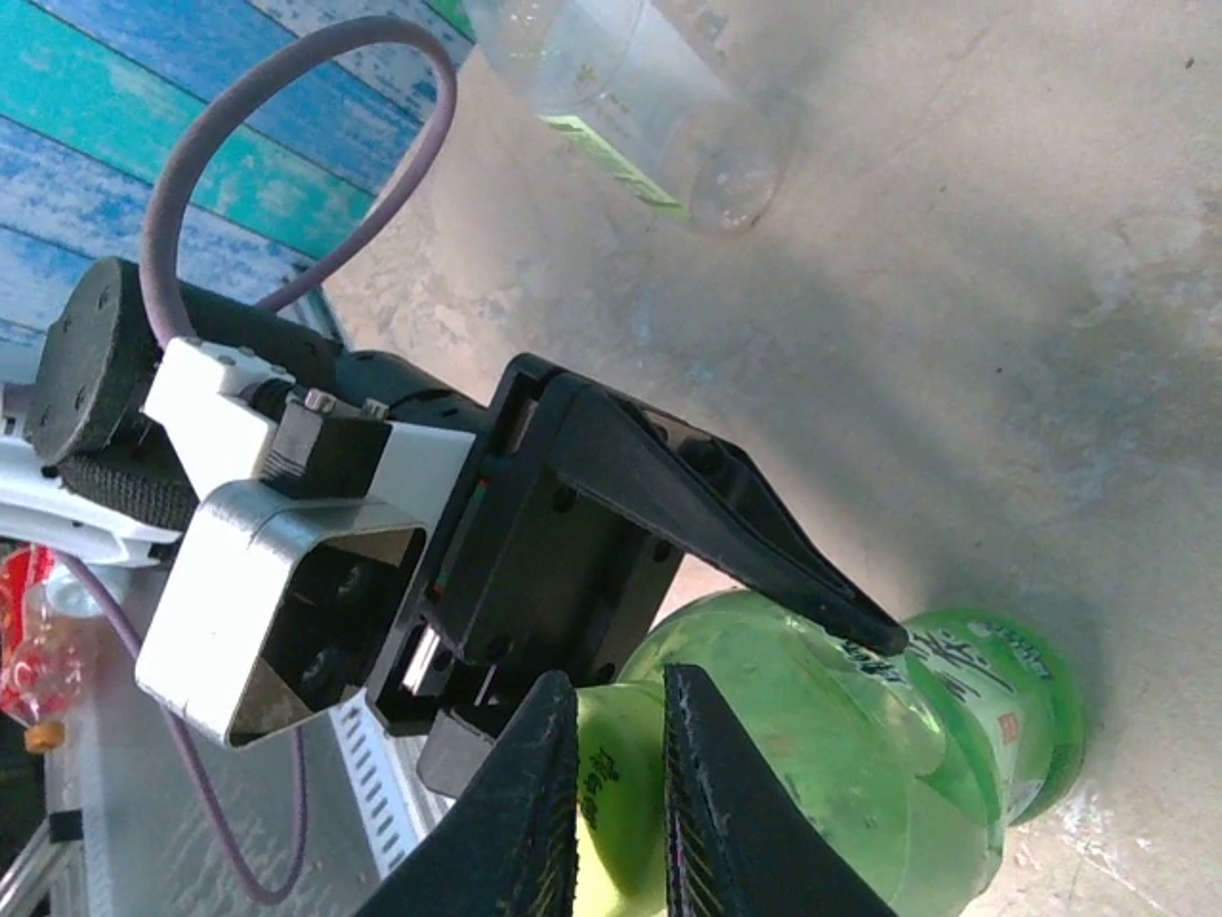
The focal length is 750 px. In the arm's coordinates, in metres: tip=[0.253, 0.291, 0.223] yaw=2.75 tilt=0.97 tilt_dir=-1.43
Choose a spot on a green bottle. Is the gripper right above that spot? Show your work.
Green bottle: pixel (913, 755)
Going straight down, the gripper lands at: (630, 709)
Gap right in the picture ≈ 0.020 m
Gap up in the picture ≈ -0.008 m
Picture right, in the arm's axes = (cos(yaw), sin(yaw)) = (cos(2.75), sin(2.75)) = (-0.924, 0.382)
Picture up, in the arm's axes = (-sin(yaw), cos(yaw)) = (-0.382, -0.924)
Move = gap right × picture right + gap up × picture up = 0.020 × (-0.924, 0.382) + (-0.008) × (-0.382, -0.924) = (-0.015, 0.015) m
Target = tip + move = (0.253, 0.291) + (-0.015, 0.015) = (0.238, 0.306) m
Distance to move = √((-0.015)² + 0.015²) = 0.021 m
Lined up (within 0.02 m)? 0.021 ≥ 0.02, so no
